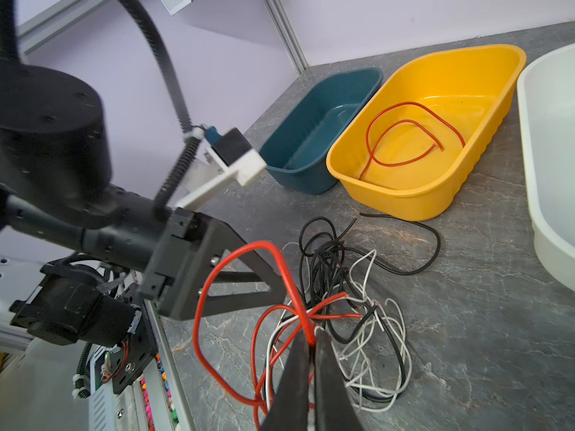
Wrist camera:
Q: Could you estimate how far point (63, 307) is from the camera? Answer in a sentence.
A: The depth is 13.7 inches.
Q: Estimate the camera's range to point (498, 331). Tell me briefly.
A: About 7.2 inches from the camera.
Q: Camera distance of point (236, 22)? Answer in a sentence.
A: That's 27.0 inches.
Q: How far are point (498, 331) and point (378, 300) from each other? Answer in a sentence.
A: My estimate is 3.9 inches.
